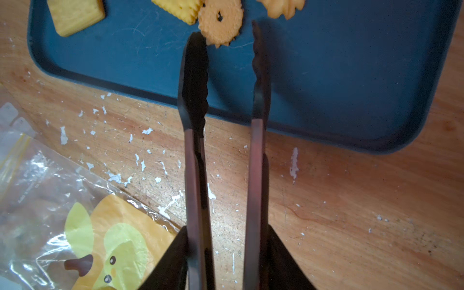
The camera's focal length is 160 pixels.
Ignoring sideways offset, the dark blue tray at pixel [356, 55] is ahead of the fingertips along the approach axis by 10.1 cm.
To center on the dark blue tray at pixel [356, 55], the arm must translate right.
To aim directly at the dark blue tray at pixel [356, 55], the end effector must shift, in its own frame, up.
